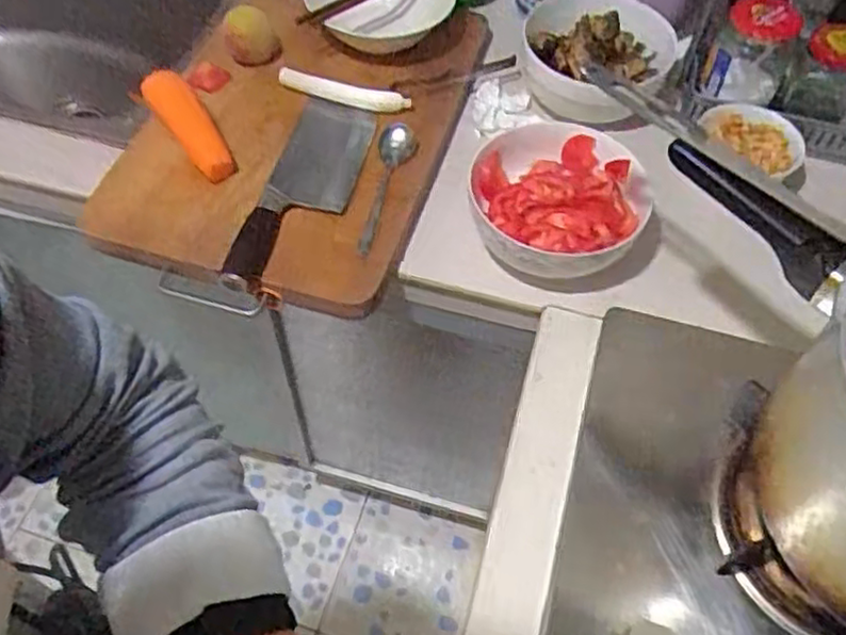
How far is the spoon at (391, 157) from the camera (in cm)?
78.1
